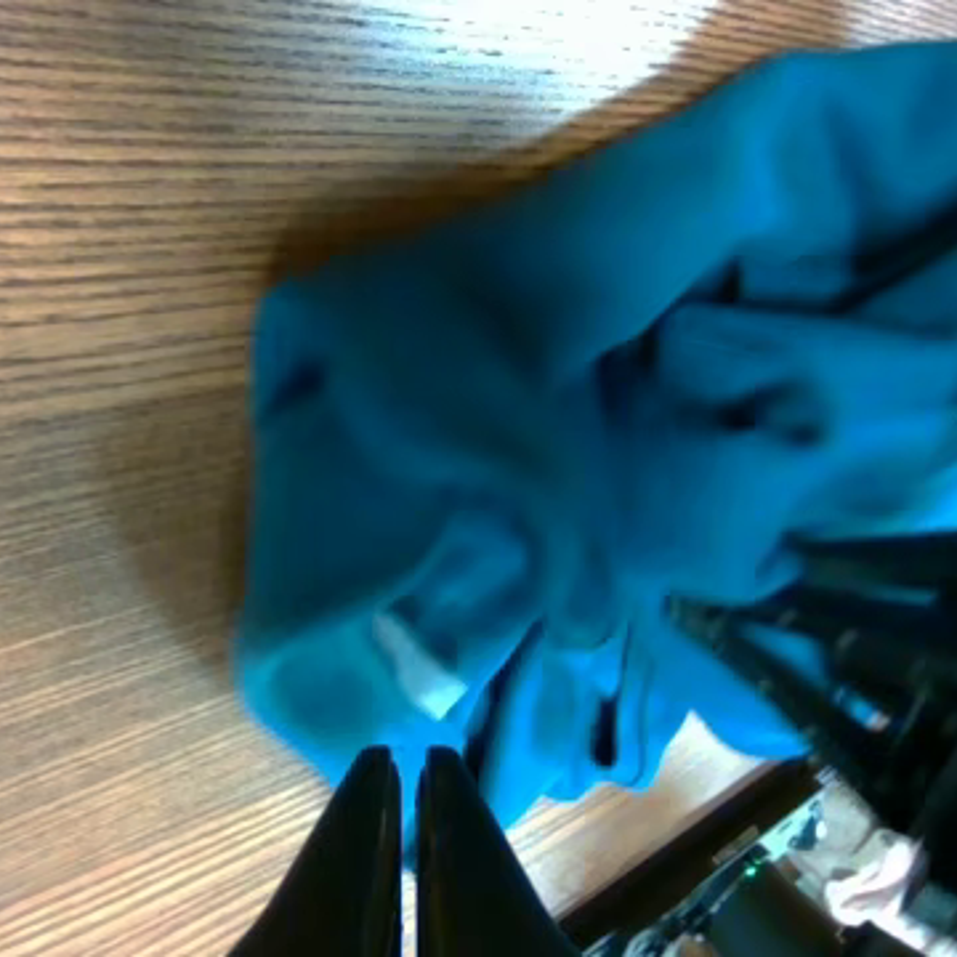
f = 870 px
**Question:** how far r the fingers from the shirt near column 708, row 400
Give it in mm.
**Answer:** 127

